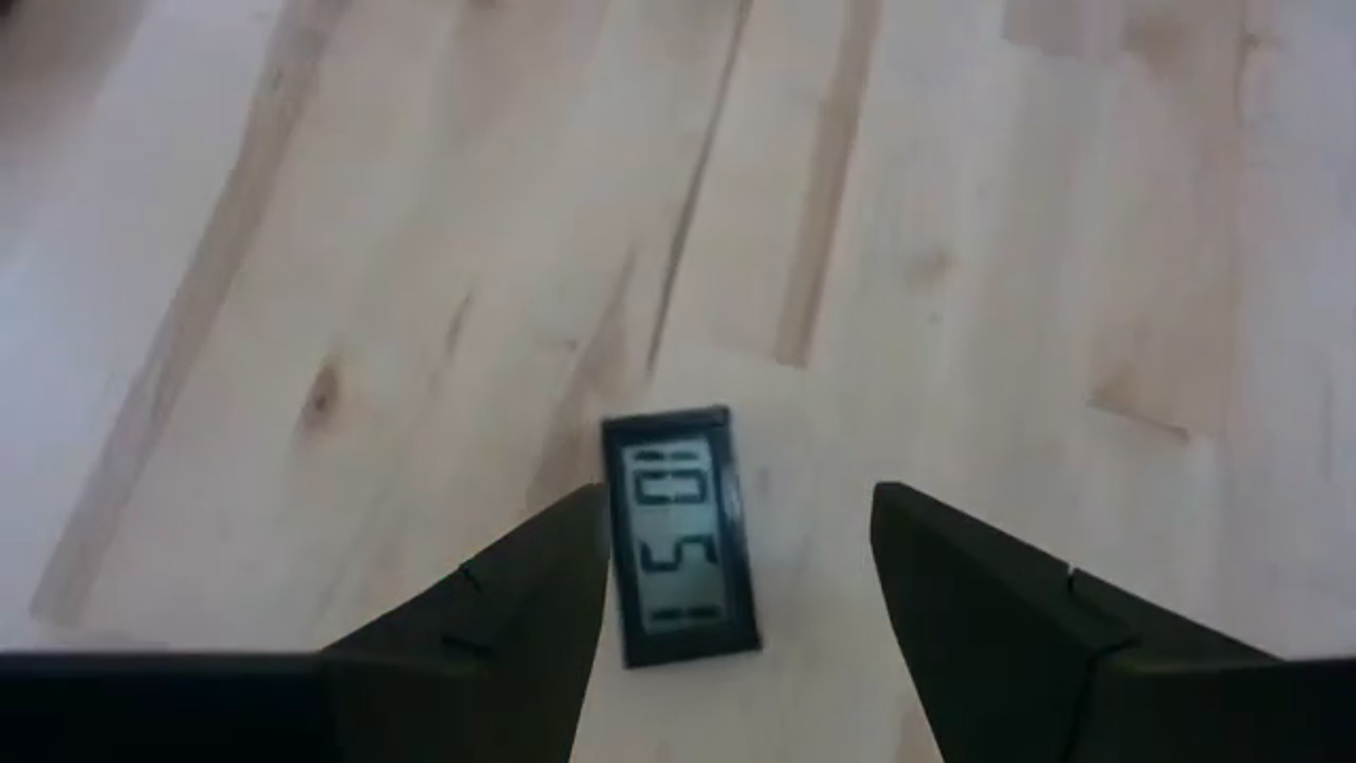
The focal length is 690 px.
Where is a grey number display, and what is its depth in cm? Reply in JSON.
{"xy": [683, 537], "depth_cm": 17.0}
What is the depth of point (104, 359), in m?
0.178
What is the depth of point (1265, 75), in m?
0.241
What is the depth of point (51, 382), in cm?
17.6
